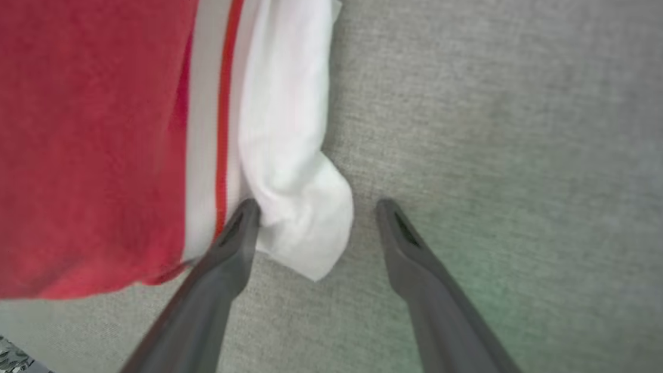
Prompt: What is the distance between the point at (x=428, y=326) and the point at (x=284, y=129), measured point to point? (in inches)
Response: 2.7

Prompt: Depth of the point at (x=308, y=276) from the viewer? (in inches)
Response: 4.0

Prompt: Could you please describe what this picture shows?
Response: Two dark gripper fingers are positioned over a grey surface, with one touching a piece of white fabric beside a red cloth that has a white and red striped edge.

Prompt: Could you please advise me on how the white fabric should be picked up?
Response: Gently pinch a fold of the fabric between the fingers and lift it slowly.

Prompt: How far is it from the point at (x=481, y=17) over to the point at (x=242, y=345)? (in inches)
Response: 5.6

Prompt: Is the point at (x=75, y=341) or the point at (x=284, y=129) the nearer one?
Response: point at (x=284, y=129)

